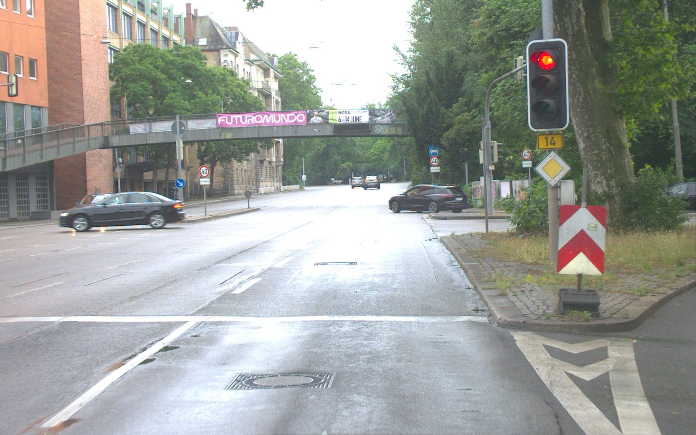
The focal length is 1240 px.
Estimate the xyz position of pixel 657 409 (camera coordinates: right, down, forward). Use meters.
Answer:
(2.20, 1.38, 8.76)

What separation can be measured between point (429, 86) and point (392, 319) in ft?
198

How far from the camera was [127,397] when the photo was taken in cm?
887

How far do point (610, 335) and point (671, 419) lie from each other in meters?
4.37

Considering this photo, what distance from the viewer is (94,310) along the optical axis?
15.1m

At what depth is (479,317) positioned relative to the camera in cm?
1415

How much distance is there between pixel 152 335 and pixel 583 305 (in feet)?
14.8

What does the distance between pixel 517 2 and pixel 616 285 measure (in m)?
50.8

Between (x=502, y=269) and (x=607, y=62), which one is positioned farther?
(x=607, y=62)

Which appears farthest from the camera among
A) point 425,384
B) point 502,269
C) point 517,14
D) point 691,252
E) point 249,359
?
point 517,14

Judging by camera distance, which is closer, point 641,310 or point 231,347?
point 231,347

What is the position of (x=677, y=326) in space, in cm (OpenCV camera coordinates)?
(370, 125, 1388)

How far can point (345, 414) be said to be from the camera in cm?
819

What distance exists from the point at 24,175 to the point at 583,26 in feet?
172

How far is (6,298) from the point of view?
17257 millimetres

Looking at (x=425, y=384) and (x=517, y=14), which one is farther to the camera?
(x=517, y=14)

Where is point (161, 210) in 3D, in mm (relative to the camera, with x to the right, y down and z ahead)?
(-6864, -89, 46333)

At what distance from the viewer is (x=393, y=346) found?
11685mm

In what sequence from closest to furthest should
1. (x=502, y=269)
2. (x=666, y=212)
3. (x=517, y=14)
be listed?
(x=502, y=269) < (x=666, y=212) < (x=517, y=14)

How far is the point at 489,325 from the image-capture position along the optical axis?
13.4 m

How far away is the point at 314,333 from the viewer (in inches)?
497

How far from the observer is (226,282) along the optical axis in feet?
63.5

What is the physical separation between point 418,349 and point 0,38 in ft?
220
